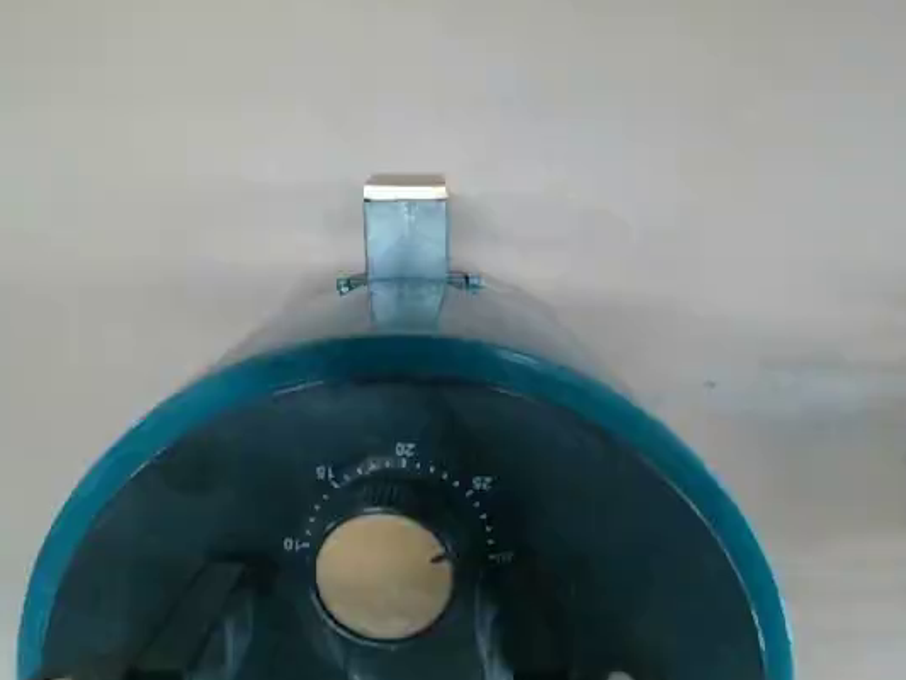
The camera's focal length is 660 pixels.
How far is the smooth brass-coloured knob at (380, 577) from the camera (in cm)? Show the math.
Actual span ≈ 3.0 cm
Opposite edges: (315, 577), (453, 577)
Span in pixels = 453 - 315 = 138 px
Depth = focal length · actual span / span in pixels = 660 · 3.0 / 138 = 14.3 cm
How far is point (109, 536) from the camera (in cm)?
16.7
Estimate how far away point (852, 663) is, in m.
0.45
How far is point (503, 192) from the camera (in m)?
0.40
